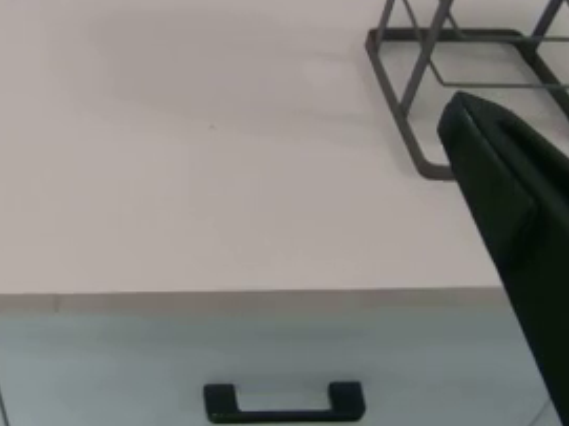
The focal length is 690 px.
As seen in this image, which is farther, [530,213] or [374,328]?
[374,328]

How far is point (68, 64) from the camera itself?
0.457 meters

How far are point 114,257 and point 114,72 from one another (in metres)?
0.165

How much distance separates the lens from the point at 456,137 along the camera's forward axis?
0.134m

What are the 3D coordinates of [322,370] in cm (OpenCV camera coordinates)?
(1.9, 9.3, 42.4)

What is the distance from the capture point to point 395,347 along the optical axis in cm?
41.4

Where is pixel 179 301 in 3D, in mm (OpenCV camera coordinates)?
(-53, 44, 339)

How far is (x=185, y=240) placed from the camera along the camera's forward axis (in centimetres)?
36.1

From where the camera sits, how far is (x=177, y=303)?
34.0cm

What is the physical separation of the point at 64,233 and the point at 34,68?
159 mm

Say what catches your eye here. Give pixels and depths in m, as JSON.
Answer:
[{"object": "drawer handle", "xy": [284, 414], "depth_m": 0.459}]

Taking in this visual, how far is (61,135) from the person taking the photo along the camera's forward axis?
40.5 centimetres

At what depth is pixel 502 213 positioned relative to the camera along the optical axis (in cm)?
11.9

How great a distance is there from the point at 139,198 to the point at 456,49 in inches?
10.60

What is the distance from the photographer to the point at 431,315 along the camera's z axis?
1.282ft

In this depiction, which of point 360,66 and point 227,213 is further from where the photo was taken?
point 360,66

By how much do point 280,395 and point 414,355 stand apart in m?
0.086

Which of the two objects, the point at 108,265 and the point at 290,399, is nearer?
the point at 108,265
